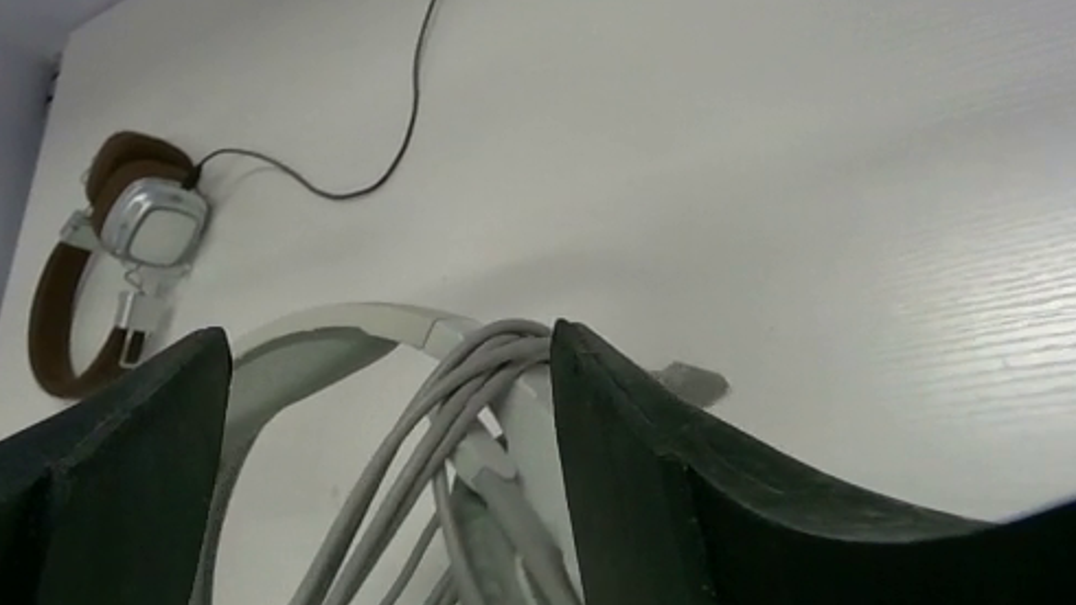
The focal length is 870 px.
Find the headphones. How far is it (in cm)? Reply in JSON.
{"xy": [143, 218], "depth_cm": 59.5}
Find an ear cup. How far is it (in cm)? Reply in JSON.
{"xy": [130, 147], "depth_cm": 62.8}
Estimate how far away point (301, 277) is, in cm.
56.1
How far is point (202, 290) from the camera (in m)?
0.619
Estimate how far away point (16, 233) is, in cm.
89.8
